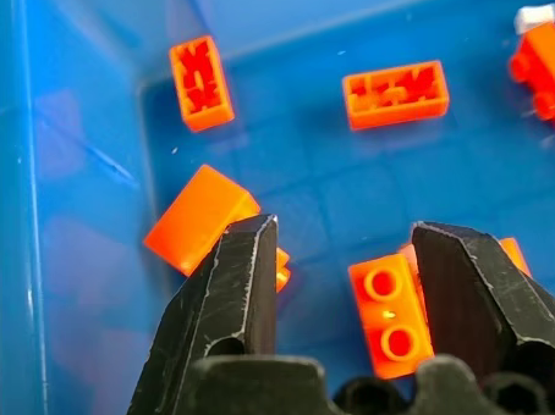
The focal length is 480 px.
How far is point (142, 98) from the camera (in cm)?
19.7
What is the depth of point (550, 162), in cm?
16.9
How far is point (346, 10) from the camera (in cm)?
19.2
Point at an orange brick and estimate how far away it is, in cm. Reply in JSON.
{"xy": [389, 309], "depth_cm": 13.8}
